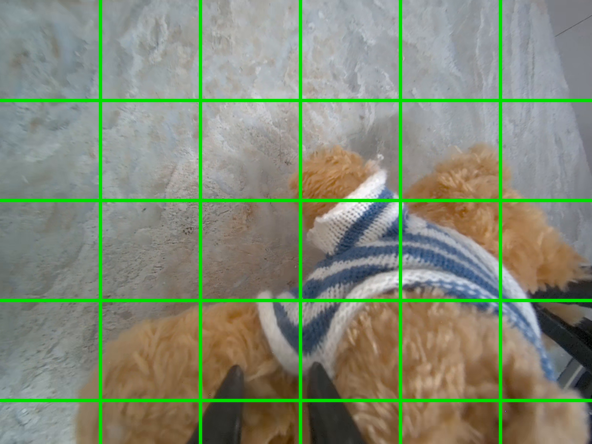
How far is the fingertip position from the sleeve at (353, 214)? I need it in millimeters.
That's about 76 millimetres.
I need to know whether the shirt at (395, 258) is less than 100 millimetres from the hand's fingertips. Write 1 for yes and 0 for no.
1
